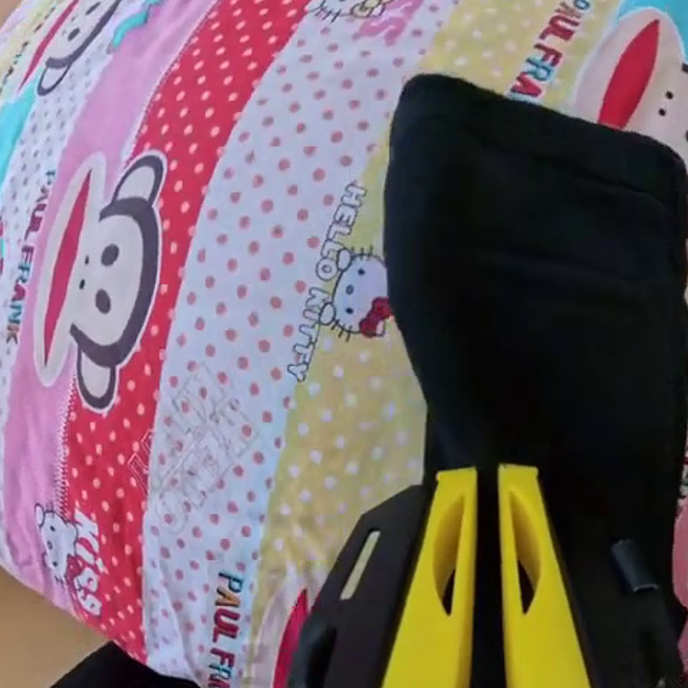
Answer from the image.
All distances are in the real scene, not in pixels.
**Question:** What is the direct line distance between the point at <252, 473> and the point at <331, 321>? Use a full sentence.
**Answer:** Measured in 3D, the distance from the point at <252, 473> to the point at <331, 321> is 13.6 cm.

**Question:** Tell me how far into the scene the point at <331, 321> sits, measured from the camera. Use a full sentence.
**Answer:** The distance between the lens and the point at <331, 321> is 31.2 cm.

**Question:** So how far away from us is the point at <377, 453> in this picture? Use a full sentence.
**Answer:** Along the camera's viewing axis, the point at <377, 453> is 30.1 cm out.

